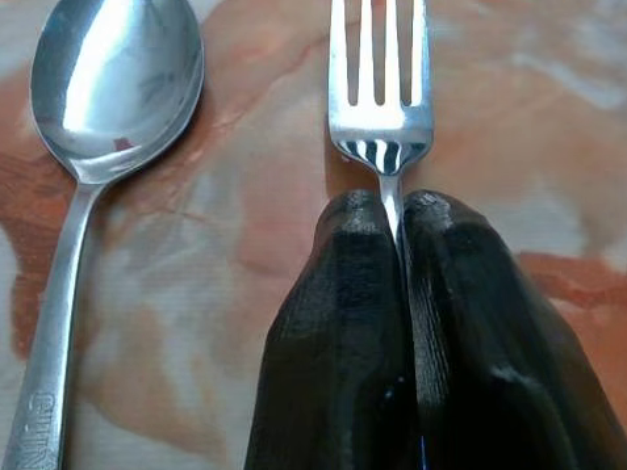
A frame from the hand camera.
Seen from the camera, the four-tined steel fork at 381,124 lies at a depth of 0.13 m.
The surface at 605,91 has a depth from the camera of 0.14 m.
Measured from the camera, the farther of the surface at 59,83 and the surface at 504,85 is the surface at 504,85.
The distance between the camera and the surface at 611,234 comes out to 0.11 m.
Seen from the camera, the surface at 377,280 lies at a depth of 0.08 m.
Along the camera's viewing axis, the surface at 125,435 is 0.09 m out.
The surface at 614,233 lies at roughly 0.11 m from the camera.
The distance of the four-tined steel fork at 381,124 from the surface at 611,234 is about 0.06 m.
